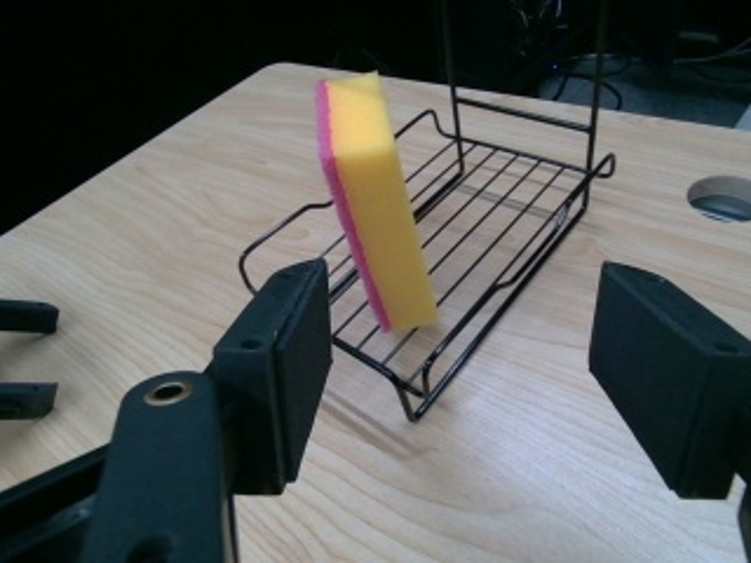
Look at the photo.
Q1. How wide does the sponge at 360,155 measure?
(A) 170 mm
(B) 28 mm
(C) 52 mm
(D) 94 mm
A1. B

